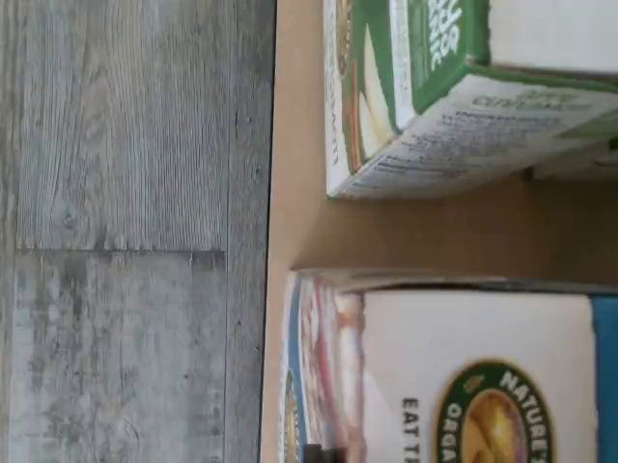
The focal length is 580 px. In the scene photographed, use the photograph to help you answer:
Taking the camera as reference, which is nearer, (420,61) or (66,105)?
(420,61)

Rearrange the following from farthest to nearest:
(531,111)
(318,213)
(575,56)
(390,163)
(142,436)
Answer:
1. (142,436)
2. (318,213)
3. (390,163)
4. (531,111)
5. (575,56)

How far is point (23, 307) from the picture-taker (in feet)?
1.209

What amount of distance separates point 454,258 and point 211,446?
19.6cm

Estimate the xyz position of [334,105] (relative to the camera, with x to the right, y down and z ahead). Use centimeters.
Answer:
(0.8, -6.0, 25.5)

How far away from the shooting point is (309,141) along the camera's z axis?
1.011ft

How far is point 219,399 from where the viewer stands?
14.74 inches

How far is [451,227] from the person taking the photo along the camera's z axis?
0.310 m

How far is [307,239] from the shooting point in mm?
306

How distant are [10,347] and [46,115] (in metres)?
0.149

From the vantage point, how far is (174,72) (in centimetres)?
38.5

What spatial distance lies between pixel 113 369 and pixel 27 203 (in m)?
0.119

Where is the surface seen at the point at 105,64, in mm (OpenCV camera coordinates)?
(-138, -116, 382)

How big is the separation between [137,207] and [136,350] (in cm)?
9.1

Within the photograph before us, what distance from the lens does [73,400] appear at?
0.367 m

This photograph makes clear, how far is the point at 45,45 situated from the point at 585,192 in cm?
34.2

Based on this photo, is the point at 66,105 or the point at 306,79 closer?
the point at 306,79

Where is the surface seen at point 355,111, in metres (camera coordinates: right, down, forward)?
(0.014, -0.047, 0.207)

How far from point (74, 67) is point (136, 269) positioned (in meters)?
0.138

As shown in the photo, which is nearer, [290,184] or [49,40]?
[290,184]

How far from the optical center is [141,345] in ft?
1.222

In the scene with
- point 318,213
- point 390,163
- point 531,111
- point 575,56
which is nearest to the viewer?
point 575,56

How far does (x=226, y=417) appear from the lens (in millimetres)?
374
